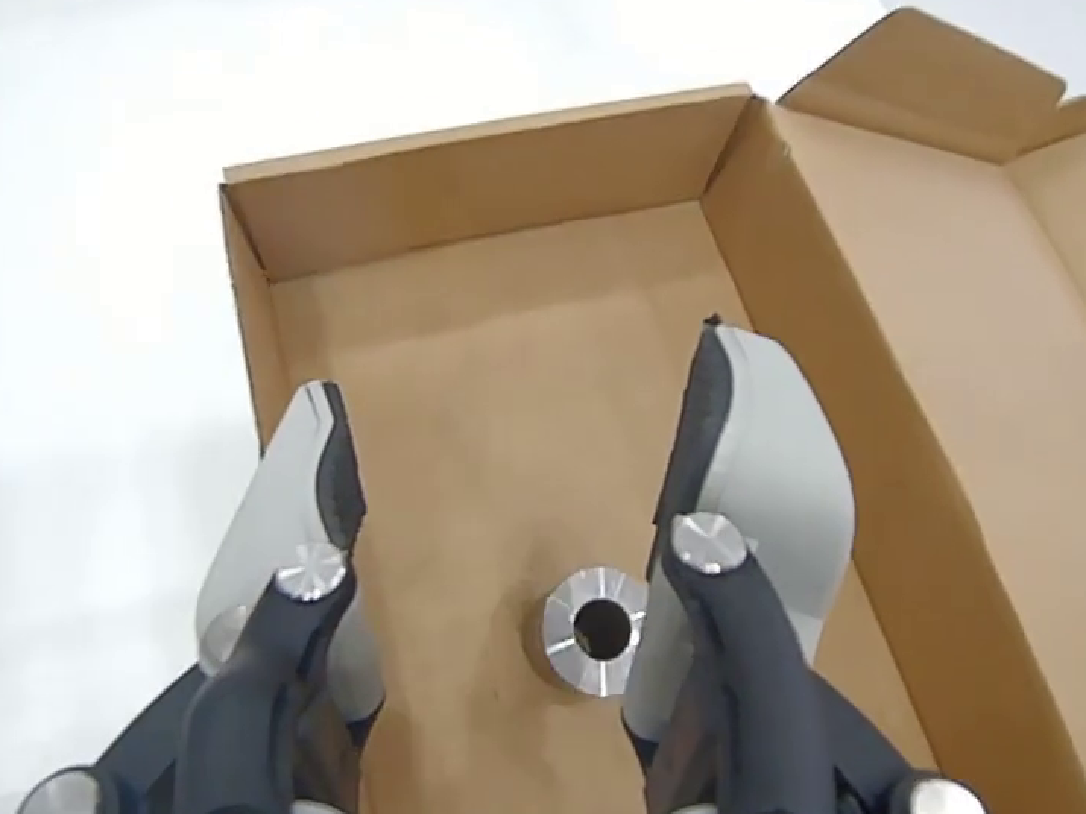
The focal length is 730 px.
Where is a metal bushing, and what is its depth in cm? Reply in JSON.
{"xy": [593, 617], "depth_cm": 22.5}
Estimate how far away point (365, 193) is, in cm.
27.2
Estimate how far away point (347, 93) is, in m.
0.350
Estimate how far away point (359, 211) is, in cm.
28.0
